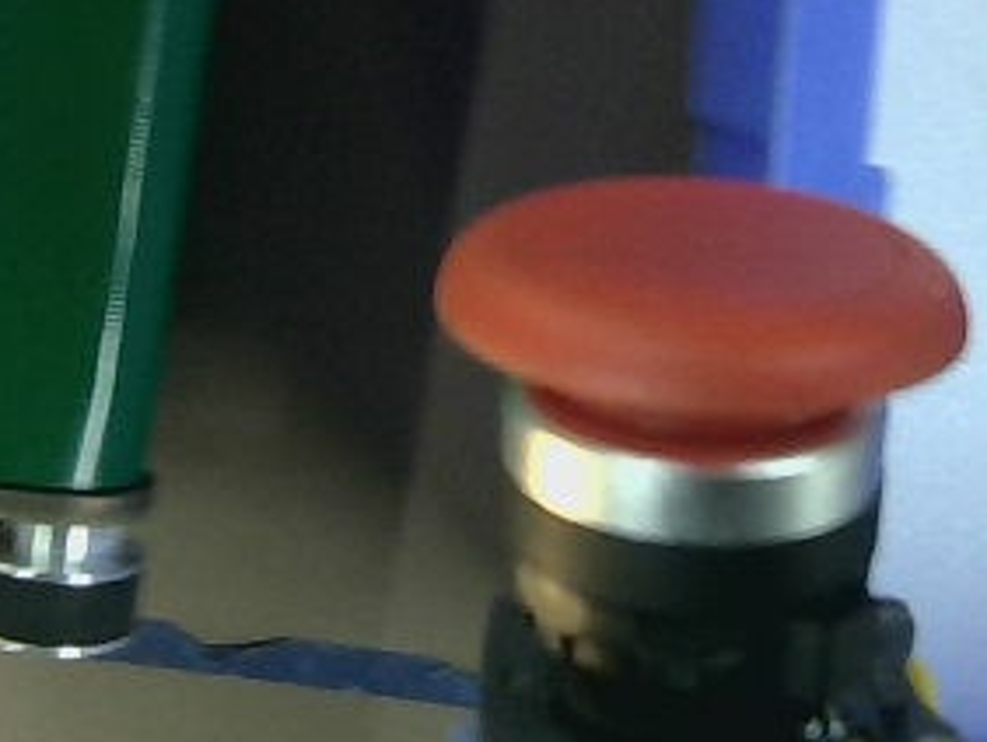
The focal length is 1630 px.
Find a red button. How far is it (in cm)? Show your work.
Pixel: (680, 316)
Edge pixels: (442, 316), (964, 316)
Span in the image = 964 - 442 = 522 px
Actual span ~ 4.1 cm
Depth = focal length * actual span / span in the image = 1630 * 4.1 / 522 = 12.8 cm
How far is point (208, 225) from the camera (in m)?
0.328
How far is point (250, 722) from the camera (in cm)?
34.2
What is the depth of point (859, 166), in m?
0.196
